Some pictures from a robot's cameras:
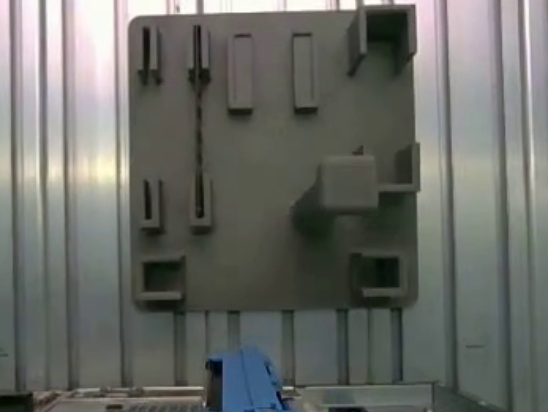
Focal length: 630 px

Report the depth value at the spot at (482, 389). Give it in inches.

approx. 18.1 inches

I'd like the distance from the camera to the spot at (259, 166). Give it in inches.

approx. 18.1 inches

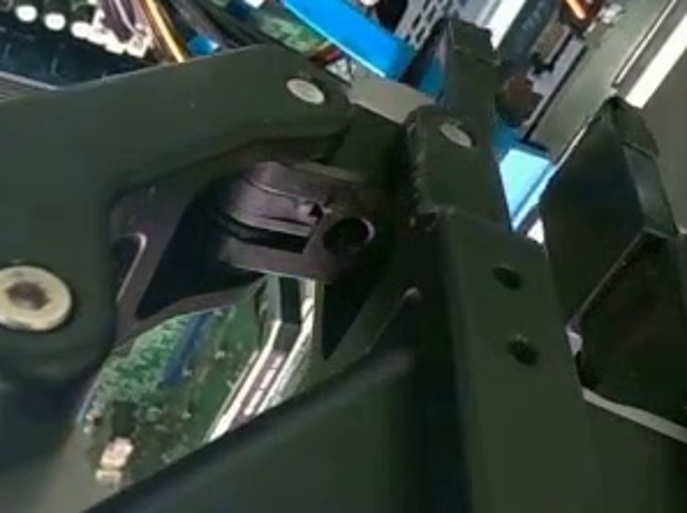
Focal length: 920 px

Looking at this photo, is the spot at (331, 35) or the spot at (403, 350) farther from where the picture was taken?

the spot at (331, 35)

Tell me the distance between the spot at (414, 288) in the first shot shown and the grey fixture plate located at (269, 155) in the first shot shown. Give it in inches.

approx. 5.6 inches

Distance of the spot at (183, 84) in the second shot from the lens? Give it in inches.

approx. 4.1 inches

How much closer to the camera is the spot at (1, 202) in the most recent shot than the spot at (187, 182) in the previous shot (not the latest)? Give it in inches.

14.8 inches

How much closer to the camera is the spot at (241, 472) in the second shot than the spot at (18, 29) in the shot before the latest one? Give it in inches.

15.7 inches

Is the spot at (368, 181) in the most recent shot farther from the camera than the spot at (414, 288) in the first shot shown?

no

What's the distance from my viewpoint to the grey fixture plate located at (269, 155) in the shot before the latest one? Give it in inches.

approx. 18.2 inches

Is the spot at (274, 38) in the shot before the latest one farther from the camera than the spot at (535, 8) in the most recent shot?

yes

